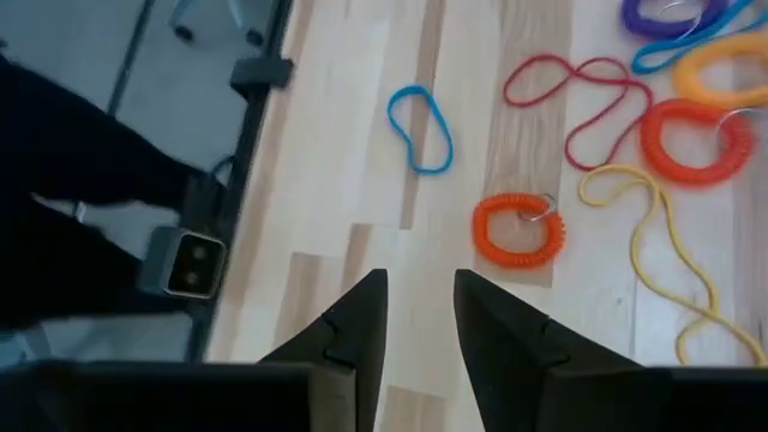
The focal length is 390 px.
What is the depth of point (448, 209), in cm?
25.6
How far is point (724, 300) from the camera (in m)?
0.198
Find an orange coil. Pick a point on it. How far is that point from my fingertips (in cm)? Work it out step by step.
Where the fingertips would meet: at (421, 283), depth ≈ 10.9 cm
Orange coil: at (523, 203), depth ≈ 24.0 cm
Ahead = object depth − fingertip depth = 24.0 − 10.9 = 13.1 cm
Right of the fingertips ≈ 7.6 cm
Down from the fingertips ≈ -2.7 cm
Straight-line distance = √(ahead² + right² + down²) = √(13.1² + 7.6² + (-2.7)²) = 15.4 cm
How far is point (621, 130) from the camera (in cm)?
23.4
